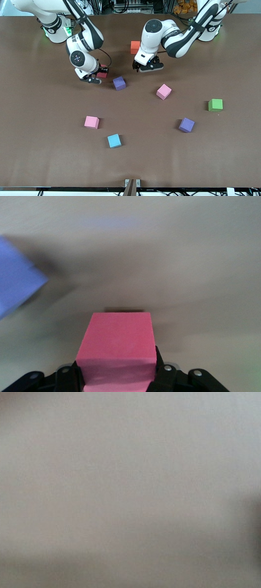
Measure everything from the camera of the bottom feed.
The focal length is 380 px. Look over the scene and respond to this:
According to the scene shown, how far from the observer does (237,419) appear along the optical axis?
0.832ft

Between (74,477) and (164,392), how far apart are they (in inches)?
3.17

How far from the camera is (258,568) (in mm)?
272

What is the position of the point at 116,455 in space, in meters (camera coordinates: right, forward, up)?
(-0.009, 0.249, 0.023)

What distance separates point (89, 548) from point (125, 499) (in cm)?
4.1

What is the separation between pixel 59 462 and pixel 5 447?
0.036 m

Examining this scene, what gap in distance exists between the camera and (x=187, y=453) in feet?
0.832

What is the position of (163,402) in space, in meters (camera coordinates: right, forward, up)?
(0.021, 0.247, 0.057)

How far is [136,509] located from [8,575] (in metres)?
0.096

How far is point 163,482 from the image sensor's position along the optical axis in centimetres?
25.5

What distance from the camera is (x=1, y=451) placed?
0.241 m

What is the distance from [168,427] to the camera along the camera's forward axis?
25.0cm

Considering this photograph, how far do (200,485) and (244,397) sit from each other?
65 millimetres

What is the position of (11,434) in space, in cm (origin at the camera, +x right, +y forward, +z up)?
(-7.6, 24.0, 3.5)

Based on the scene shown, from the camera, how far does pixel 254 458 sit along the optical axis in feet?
0.850

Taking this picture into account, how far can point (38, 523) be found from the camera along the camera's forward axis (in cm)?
25.1

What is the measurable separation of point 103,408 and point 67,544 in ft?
0.304

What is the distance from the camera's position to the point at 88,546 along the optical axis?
257mm
